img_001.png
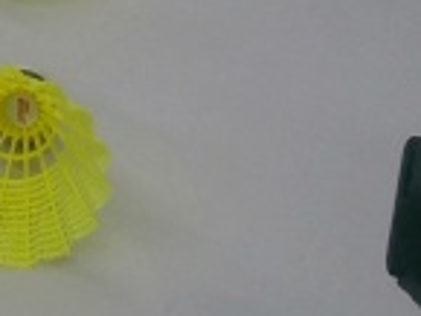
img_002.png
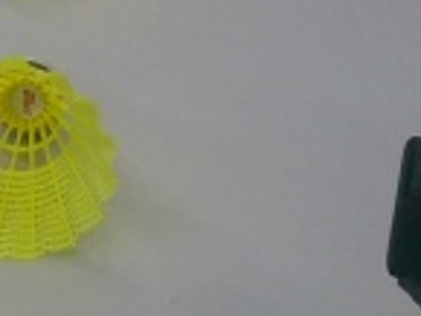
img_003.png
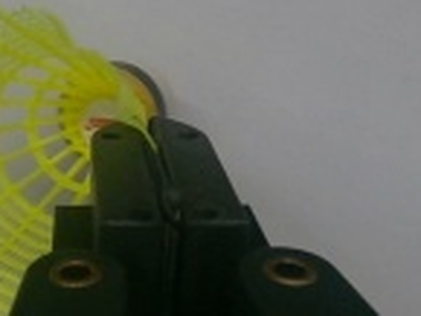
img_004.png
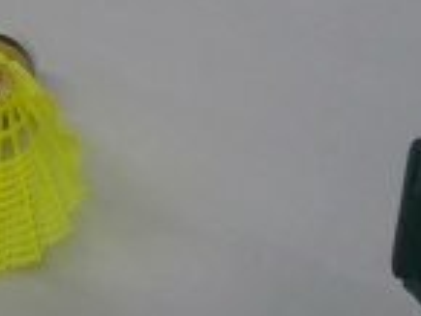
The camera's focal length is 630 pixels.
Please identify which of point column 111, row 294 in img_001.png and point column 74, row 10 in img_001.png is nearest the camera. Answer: Point column 111, row 294 in img_001.png.
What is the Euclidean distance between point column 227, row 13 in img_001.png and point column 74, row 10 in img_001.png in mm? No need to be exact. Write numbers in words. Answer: Seventy-nine millimetres.
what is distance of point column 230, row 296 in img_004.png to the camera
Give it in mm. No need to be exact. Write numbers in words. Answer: One hundred sixty-two millimetres.
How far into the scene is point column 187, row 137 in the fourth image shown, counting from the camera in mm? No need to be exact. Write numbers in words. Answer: One hundred ninety-nine millimetres.
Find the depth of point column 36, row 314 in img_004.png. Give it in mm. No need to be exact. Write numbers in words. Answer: One hundred fifty-two millimetres.
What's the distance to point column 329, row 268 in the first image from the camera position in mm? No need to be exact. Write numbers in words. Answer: Two hundred four millimetres.
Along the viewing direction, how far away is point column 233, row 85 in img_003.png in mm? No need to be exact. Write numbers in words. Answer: One hundred ninety-seven millimetres.
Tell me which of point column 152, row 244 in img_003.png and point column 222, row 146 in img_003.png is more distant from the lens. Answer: Point column 222, row 146 in img_003.png.
